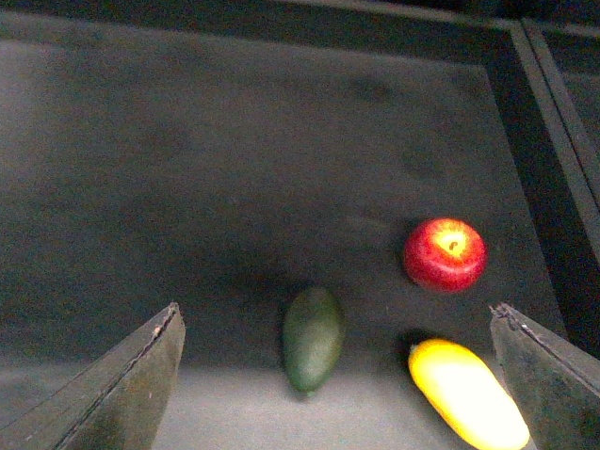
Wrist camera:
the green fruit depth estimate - 12.7 inches
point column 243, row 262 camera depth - 16.0 inches
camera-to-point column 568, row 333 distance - 15.8 inches
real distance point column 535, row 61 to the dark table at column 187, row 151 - 20.0 inches
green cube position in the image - no green cube in view
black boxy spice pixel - not visible
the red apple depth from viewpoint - 14.2 inches
